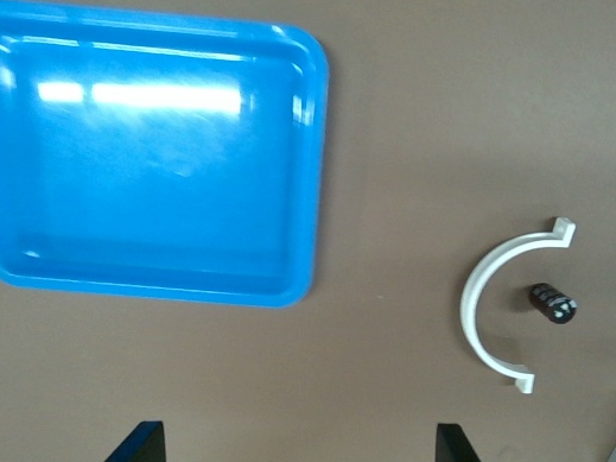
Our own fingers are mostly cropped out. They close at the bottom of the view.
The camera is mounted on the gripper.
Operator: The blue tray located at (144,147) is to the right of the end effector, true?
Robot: No
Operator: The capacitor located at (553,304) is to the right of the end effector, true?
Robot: Yes
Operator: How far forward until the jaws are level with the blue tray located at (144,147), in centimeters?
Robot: Counting only the direction the gripper points, the blue tray located at (144,147) is ahead of the jaw tips by 30.4 cm.
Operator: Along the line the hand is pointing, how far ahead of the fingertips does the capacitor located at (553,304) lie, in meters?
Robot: Measured along the approach axis, the fingertips are short of the capacitor located at (553,304) by 0.296 m.
